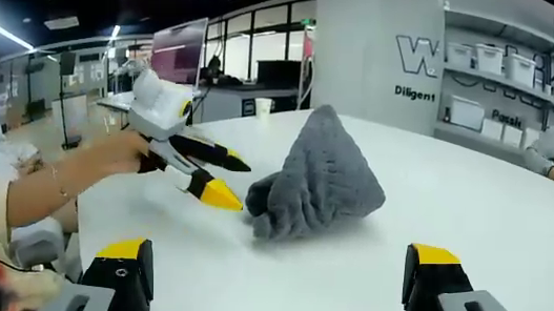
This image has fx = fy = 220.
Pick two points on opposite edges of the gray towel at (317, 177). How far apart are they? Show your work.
Actual span ≈ 17.5 cm
Endpoints: (252, 219), (360, 150)
Span in pixels = √((360 - 252)² + (219 - 150)²) = 128 px
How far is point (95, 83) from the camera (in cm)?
427.0
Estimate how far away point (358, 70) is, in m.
2.461
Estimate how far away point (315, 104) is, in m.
2.872
